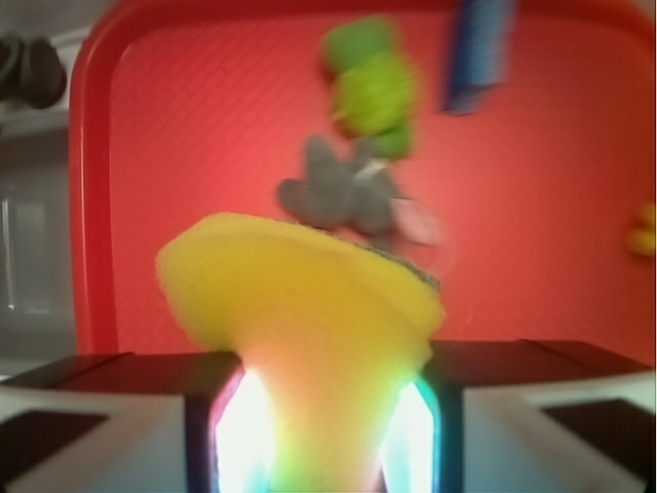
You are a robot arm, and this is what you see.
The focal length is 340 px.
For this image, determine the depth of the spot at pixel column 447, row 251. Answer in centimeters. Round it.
About 21 centimeters from the camera.
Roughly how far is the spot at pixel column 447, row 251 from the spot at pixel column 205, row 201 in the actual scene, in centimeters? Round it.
My estimate is 15 centimeters.
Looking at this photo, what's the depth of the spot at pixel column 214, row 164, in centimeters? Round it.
Its depth is about 21 centimeters.
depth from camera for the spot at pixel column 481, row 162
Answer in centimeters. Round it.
Roughly 21 centimeters.
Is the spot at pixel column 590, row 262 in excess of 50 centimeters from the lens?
No.
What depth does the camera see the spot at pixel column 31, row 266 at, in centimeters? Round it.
The depth is 22 centimeters.
